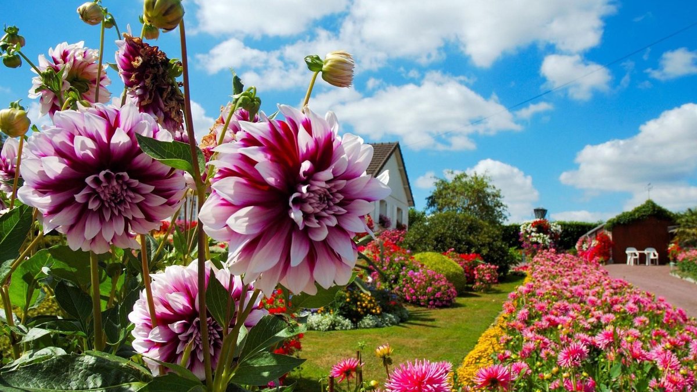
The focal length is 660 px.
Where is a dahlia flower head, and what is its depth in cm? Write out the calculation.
Location: (292, 201)
Endpoints: (267, 294), (316, 115)
Size in pixels = sqrt((316 - 267)^2 + (294 - 115)^2) = 186 px
Physical size: about 19.5 cm
Distance from the camera = focal length * physical size / size in pixels = 660 * 19.5 / 186 = 69.2 cm
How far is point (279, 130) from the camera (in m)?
0.701
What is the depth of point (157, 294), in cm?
86.0
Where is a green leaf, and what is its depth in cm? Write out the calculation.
Location: (264, 368)
Endpoints: (232, 377), (304, 359)
Size in pixels = sqrt((304 - 232)^2 + (377 - 359)^2) = 74 px
Physical size: about 8.6 cm
Distance from the camera = focal length * physical size / size in pixels = 660 * 8.6 / 74 = 76.7 cm
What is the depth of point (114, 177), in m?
0.816
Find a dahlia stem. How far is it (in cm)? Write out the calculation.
Location: (201, 203)
Endpoints: (182, 21), (209, 384)
Size in pixels = sqrt((209 - 182)^2 + (384 - 21)^2) = 364 px
Physical size: about 39.6 cm
Distance from the camera = focal length * physical size / size in pixels = 660 * 39.6 / 364 = 71.8 cm
